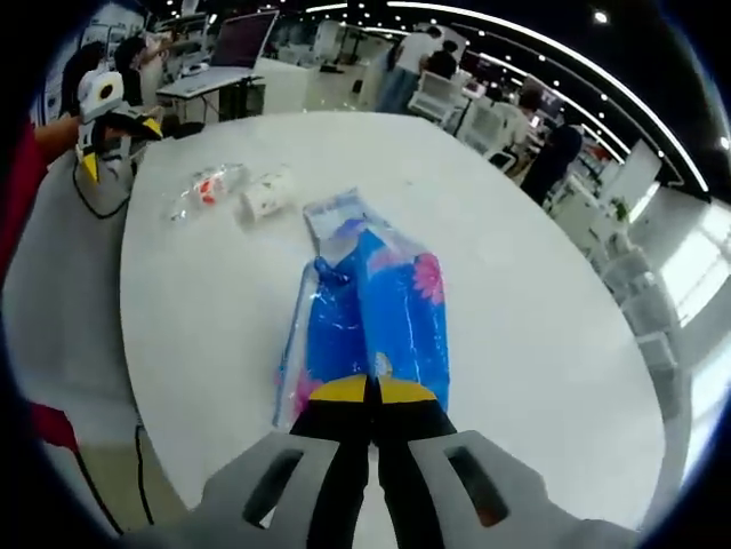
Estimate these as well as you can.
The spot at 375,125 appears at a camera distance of 75 centimetres.
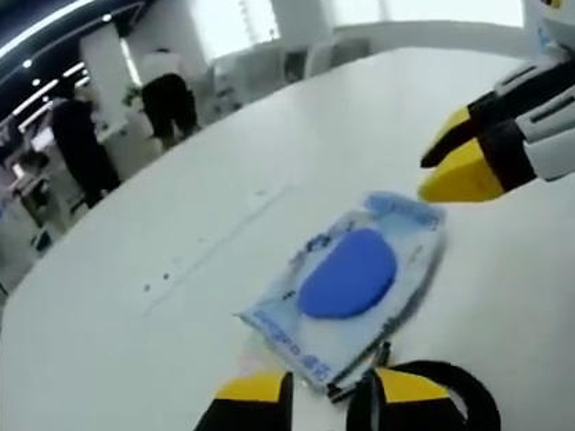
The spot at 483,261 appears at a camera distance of 24 centimetres.
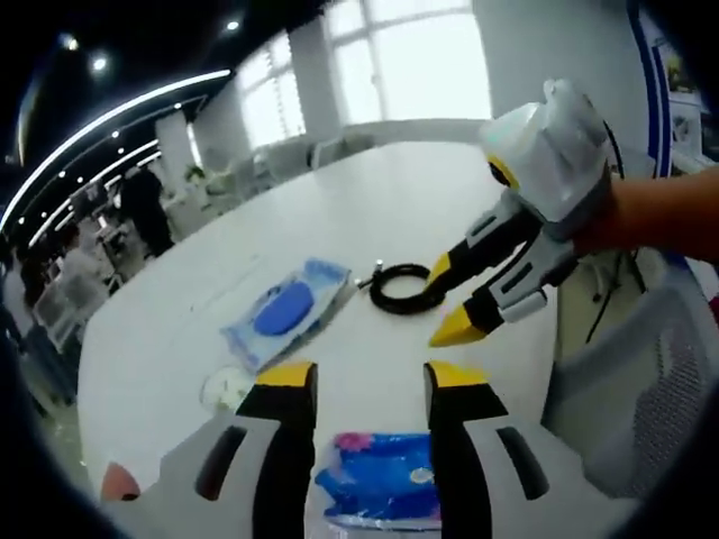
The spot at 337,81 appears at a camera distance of 218 centimetres.
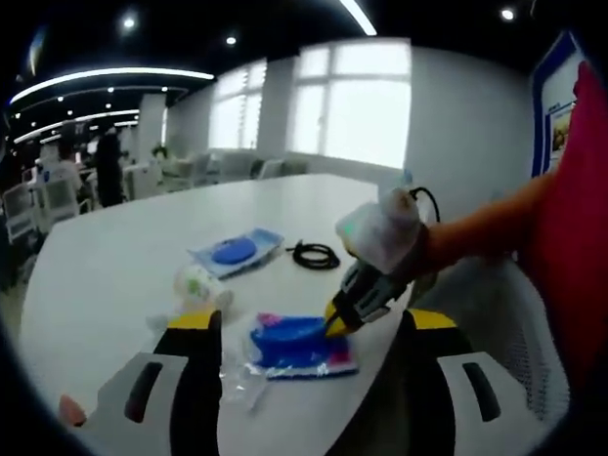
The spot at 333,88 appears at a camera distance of 229 centimetres.
